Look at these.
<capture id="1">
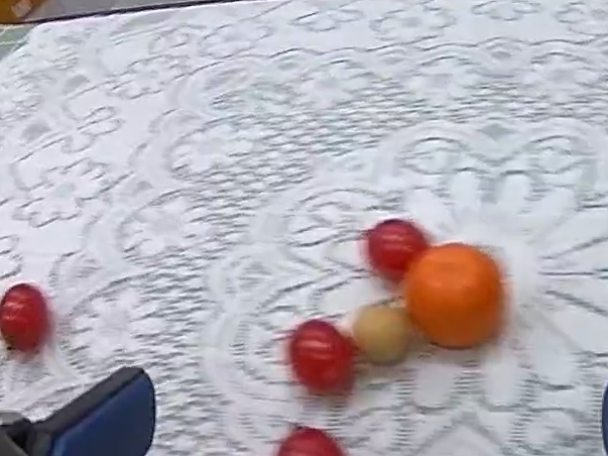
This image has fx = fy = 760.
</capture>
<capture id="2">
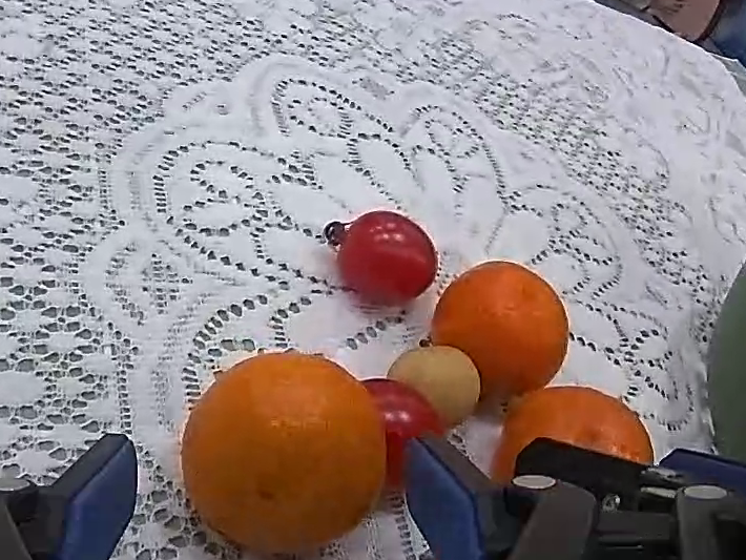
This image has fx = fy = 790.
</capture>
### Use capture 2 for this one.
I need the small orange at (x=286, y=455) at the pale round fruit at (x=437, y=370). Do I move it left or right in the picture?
right

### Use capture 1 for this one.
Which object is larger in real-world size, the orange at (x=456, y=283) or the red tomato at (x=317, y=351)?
the orange

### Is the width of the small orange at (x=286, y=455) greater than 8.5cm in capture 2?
no

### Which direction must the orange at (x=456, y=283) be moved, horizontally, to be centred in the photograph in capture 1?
left

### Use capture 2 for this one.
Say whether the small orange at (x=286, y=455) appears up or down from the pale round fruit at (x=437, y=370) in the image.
down

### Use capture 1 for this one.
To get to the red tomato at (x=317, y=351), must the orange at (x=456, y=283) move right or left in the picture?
left

